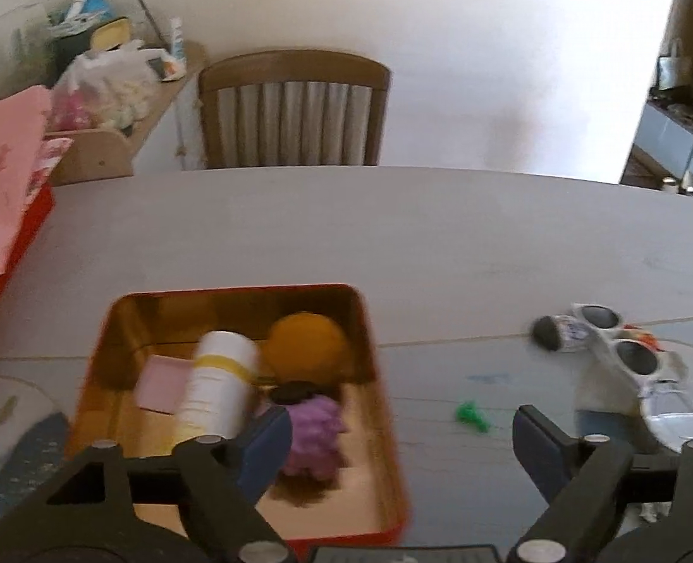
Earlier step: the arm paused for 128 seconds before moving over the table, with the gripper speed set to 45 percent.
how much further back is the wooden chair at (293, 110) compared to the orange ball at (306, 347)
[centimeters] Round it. The gap is 81 cm.
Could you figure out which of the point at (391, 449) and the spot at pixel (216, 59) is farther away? That's the spot at pixel (216, 59).
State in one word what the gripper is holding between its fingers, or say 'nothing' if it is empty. Nothing
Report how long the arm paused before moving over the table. The arm paused for 128 seconds.
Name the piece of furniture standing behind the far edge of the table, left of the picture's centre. It is a wooden chair with a slatted back.
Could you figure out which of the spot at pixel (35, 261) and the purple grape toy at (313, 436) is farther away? The farther one is the spot at pixel (35, 261).
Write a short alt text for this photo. A robot gripper's view of a table with a tray of colourful objects on the left and white-framed sunglasses on the right.
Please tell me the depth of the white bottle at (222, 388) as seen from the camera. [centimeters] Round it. The white bottle at (222, 388) sits about 27 cm away.
